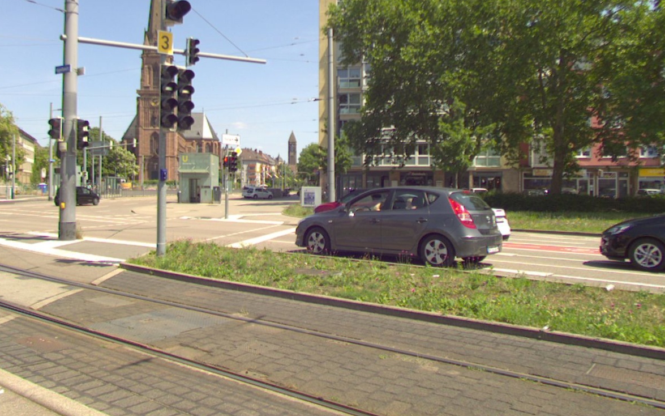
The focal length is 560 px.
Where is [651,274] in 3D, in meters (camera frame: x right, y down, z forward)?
(5.47, 1.09, 10.57)

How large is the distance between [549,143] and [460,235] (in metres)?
40.5

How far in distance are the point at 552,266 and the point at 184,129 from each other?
7362mm

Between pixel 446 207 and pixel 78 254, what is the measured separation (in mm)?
7692

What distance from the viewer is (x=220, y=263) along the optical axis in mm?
9810

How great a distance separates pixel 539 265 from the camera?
11.5m

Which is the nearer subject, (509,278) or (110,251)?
(509,278)

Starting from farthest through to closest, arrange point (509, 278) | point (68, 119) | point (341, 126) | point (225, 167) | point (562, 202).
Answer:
point (341, 126), point (562, 202), point (225, 167), point (68, 119), point (509, 278)

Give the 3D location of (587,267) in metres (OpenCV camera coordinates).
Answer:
(4.75, 1.06, 11.38)

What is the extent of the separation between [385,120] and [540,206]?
16.9 metres

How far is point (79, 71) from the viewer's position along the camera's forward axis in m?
14.3

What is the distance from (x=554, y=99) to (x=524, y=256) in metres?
29.9

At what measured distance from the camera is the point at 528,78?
3345 centimetres

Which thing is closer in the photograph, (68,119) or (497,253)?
(497,253)

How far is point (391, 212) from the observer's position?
10.9 metres

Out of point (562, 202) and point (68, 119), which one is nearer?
point (68, 119)

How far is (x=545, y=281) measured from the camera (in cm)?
837

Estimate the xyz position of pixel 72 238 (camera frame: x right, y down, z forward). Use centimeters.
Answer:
(-685, 80, 1424)

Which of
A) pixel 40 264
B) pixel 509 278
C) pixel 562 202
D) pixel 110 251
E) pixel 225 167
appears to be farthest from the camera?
pixel 562 202

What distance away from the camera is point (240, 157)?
2896cm

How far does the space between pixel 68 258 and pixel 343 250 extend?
5631 millimetres

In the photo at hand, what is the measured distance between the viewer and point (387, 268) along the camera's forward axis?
31.1 feet

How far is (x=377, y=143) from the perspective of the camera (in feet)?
158
